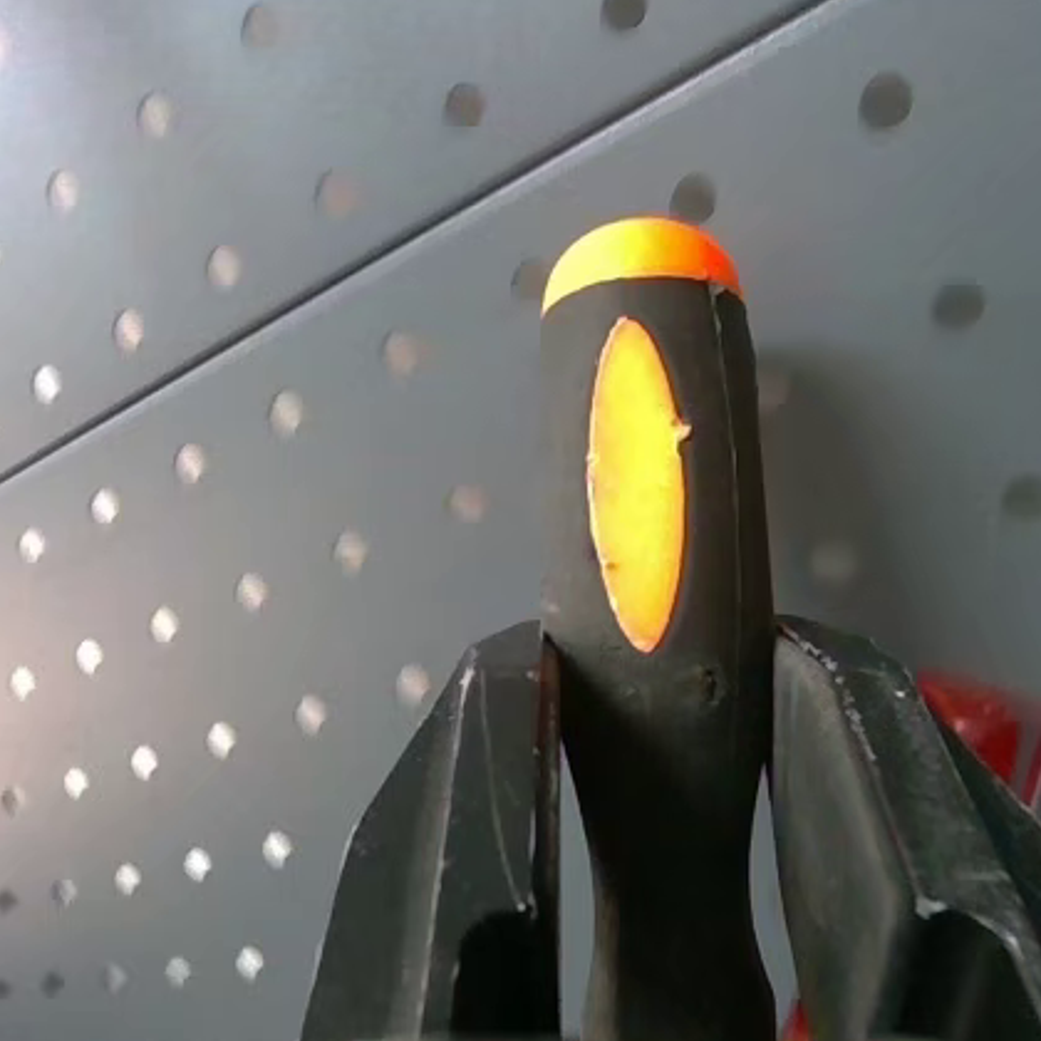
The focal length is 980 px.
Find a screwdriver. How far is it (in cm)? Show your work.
Position in the image: (648, 591)
Opposite edges: (556, 651), (769, 649)
Apparent span = √((769 - 556)² + (651 - 649)²) = 213 px
Physical span ≈ 2.0 cm
Distance from the camera = focal length · physical span / apparent span = 980 · 2.0 / 213 = 9.2 cm
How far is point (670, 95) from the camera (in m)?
0.12
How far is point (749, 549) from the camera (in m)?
0.09
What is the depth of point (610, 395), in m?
0.09
